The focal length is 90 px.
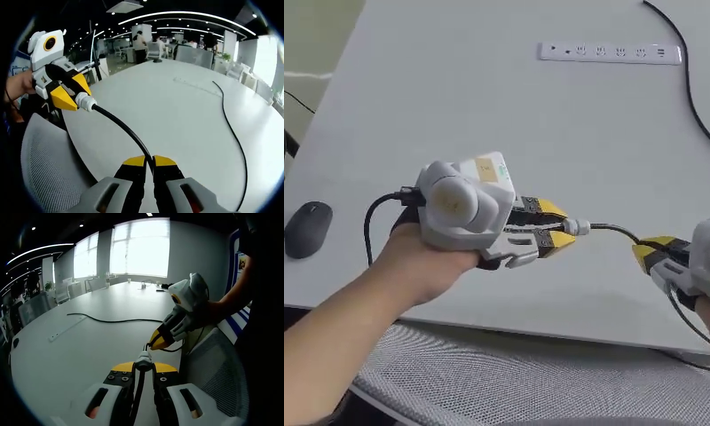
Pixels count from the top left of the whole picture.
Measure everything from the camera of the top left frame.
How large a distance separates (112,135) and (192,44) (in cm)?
301.6

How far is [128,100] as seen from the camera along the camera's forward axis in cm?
38.4

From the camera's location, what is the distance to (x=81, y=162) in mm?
195

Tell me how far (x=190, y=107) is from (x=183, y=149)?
17.7 cm

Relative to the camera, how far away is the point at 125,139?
0.245 metres

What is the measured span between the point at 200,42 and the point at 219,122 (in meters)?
3.216

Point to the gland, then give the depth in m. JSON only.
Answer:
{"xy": [86, 103], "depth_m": 0.099}

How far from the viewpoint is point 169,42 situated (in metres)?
2.826

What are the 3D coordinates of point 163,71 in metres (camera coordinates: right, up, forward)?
(0.128, 0.289, 0.648)

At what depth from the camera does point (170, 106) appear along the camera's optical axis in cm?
34.5

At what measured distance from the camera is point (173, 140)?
23.3 centimetres

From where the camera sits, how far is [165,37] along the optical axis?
8.746 feet

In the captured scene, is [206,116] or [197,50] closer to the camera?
[206,116]

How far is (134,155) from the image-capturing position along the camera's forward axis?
0.688ft

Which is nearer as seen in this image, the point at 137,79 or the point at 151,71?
the point at 137,79

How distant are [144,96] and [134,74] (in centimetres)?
30.6

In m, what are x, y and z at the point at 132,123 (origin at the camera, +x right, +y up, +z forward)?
(-0.044, -0.041, 0.288)

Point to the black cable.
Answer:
(120, 125)

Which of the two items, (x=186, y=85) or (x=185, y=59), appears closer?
(x=186, y=85)
